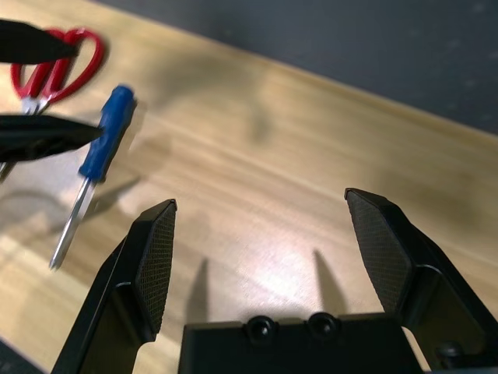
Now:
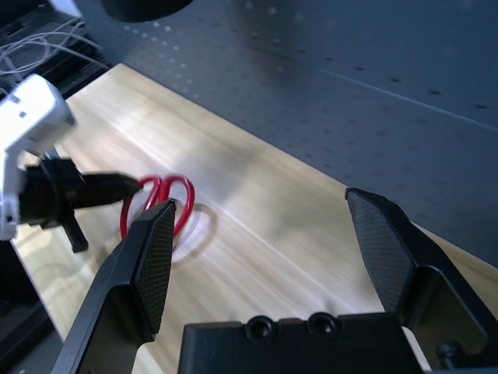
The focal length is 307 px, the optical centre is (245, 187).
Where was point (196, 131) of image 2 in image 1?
[49, 15]
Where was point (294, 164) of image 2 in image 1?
[173, 33]
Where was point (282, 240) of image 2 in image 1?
[172, 110]
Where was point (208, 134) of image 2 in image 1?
[66, 17]
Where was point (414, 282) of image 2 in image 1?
on the gripper
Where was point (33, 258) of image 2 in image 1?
out of view
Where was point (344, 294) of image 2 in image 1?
[242, 146]
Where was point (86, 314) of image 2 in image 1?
on the gripper
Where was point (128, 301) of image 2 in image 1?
on the gripper
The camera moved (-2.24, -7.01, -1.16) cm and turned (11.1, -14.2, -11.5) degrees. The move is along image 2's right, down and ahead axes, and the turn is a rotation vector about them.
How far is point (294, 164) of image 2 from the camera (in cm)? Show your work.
In image 1: (173, 33)
Lens distortion: small
Corrected for the turn = (173, 33) rotated by (-11.1, 14.2, 11.5) degrees = (276, 100)
Shift in y = 100 - 164 = -64 px
Pixels from centre = 100 - 187 = -87 px
Depth = (focal length * move down - pixels from centre * move ahead) / shift = (307 * (-7.01) - (-87) * (-1.16)) / (-64) = (-2152.07 - 100.92) / (-64) = -2252.99 / (-64) = 35.2 cm
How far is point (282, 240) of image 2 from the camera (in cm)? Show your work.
In image 1: (172, 110)
Lens distortion: small
Corrected for the turn = (172, 110) rotated by (-11.1, 14.2, 11.5) degrees = (260, 167)
Shift in y = 167 - 240 = -73 px
Pixels from centre = 167 - 187 = -20 px
Depth = (focal length * move down - pixels from centre * move ahead) / shift = (307 * (-7.01) - (-20) * (-1.16)) / (-73) = (-2152.07 - 23.2) / (-73) = -2175.27 / (-73) = 29.8 cm
